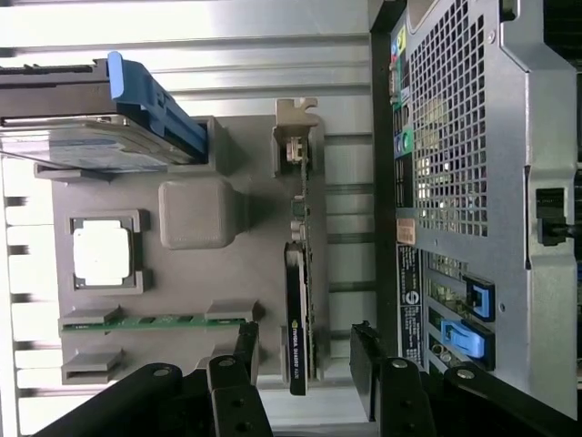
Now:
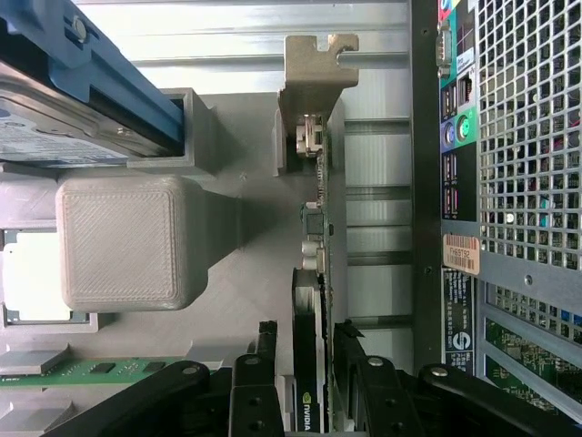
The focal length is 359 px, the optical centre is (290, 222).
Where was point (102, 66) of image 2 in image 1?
[169, 114]
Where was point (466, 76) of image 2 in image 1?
[406, 105]
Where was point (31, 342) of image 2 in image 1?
[93, 302]
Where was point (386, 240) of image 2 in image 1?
[356, 225]
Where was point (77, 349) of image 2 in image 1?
[126, 308]
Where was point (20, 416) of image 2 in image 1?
[85, 357]
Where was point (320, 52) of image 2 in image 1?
[296, 108]
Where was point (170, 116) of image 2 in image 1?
[199, 136]
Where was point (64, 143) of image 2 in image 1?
[131, 156]
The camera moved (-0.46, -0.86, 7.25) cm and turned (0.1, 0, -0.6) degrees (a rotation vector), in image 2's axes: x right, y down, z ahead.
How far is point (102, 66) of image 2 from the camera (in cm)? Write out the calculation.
In image 1: (169, 114)
Lens distortion: small
Without the rotation = (169, 114) rotated by (-0.1, 0, 0.6) degrees = (170, 113)
Disparity in x = 170 - 102 = 68 px
Pixels from centre = 170 - 290 = -120 px
Depth = (focal length × move right - pixels from centre × move ahead) / disparity = (359 × (-0.46) - (-120) × 7.25) / 68 = (-165.14 - (-870)) / 68 = 704.86 / 68 = 10.4 cm
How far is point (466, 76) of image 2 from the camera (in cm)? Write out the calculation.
In image 1: (406, 105)
Lens distortion: small
Without the rotation = (406, 105) rotated by (-0.1, 0, 0.6) degrees = (407, 107)
Disparity in x = 407 - 466 = -59 px
Pixels from centre = 407 - 290 = 117 px
Depth = (focal length × move right - pixels from centre × move ahead) / disparity = (359 × (-0.46) - 117 × 7.25) / (-59) = (-165.14 - 848.25) / (-59) = -1013.39 / (-59) = 17.2 cm
